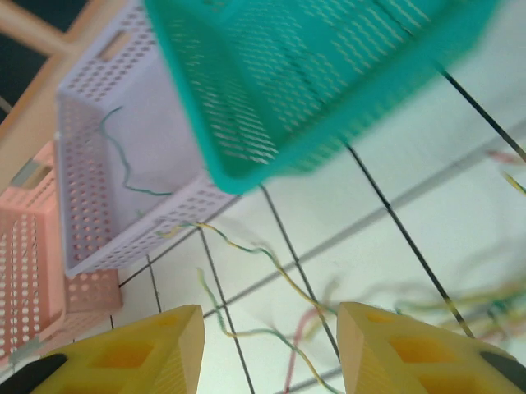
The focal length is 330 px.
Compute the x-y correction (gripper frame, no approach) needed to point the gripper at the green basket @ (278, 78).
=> right by 15 millimetres; up by 31 millimetres
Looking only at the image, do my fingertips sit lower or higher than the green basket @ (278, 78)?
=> lower
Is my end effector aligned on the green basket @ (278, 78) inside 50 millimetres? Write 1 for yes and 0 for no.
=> 1
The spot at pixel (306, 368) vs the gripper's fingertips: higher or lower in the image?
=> lower
